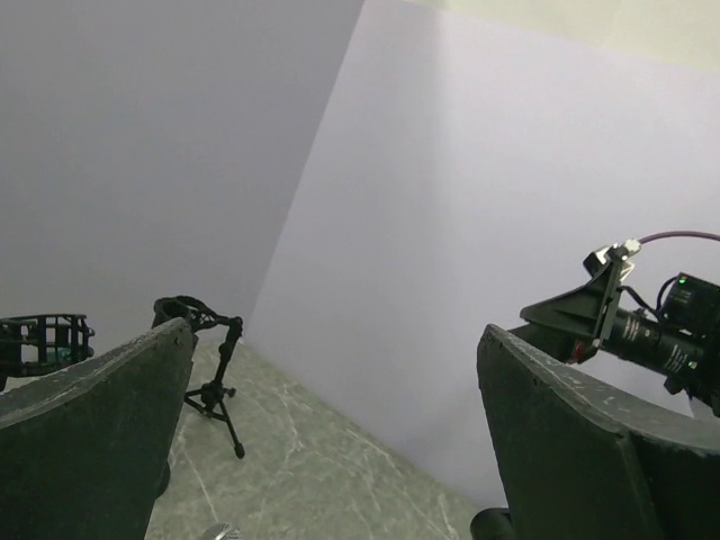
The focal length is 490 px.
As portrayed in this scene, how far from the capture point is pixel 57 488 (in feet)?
0.259

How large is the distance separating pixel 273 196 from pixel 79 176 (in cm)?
44.5

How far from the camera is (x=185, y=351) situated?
139 millimetres

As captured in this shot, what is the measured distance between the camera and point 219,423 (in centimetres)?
84.8

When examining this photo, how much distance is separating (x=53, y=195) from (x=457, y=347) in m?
0.752

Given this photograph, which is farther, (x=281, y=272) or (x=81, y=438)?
(x=281, y=272)

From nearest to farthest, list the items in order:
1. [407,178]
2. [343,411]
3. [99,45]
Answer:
[99,45] < [407,178] < [343,411]

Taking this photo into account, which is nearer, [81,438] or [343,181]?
[81,438]

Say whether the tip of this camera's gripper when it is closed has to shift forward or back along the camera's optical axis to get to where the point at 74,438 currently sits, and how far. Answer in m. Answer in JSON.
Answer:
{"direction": "back", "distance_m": 0.066}

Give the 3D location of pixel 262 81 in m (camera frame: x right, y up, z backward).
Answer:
(-0.192, 0.372, -0.957)

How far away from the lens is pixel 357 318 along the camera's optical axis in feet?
3.557

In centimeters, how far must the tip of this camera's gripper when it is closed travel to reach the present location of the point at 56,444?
8.3

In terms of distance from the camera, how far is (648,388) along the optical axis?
31.62 inches

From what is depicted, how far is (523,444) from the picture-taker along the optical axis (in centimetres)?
10.9

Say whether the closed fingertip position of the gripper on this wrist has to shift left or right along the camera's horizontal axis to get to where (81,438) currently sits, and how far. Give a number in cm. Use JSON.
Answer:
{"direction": "left", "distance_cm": 4.2}

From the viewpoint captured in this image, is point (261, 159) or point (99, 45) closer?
point (99, 45)

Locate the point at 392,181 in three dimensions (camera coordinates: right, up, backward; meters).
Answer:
(0.069, 0.190, -1.047)

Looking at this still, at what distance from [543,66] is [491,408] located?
918mm

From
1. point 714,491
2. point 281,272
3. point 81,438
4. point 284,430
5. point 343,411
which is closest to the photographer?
point 714,491

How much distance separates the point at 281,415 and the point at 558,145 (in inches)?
28.71

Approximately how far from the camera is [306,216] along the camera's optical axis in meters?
1.156

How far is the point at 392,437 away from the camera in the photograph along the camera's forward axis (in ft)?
3.406

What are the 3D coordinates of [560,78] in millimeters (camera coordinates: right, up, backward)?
(364, 348, -882)

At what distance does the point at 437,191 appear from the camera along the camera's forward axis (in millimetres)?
997

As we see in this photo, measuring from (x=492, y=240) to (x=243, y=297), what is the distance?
602mm

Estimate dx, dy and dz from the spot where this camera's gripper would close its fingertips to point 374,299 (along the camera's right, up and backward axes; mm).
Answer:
(38, -47, -915)
